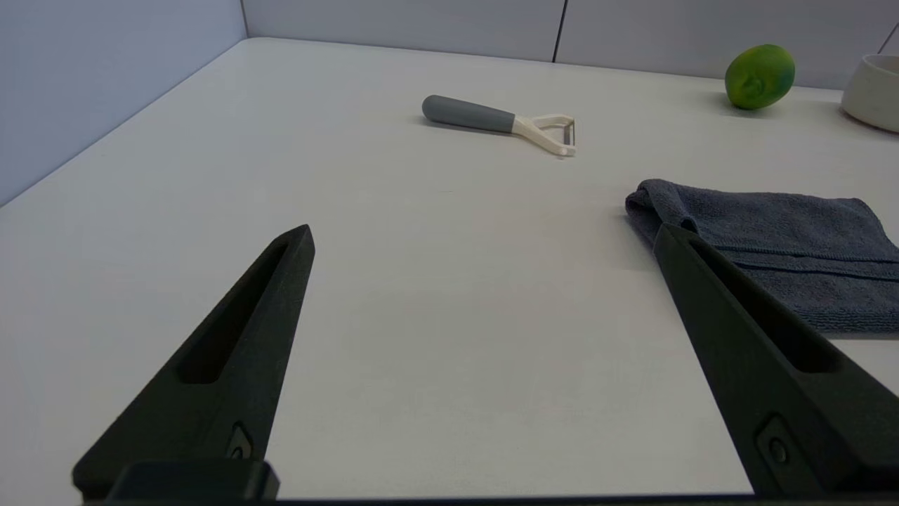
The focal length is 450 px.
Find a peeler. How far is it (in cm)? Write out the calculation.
Position in the image: (451, 111)
Edges: (423, 113), (574, 137)
Apparent size = √((574 − 423)² + (137 − 113)²) = 153 px
True size ≈ 14.2 cm
Depth = focal length × true size / apparent size = 450 × 14.2 / 153 = 41.8 cm
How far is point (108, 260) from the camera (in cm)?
25.9
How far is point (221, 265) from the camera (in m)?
0.26
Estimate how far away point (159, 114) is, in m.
0.40
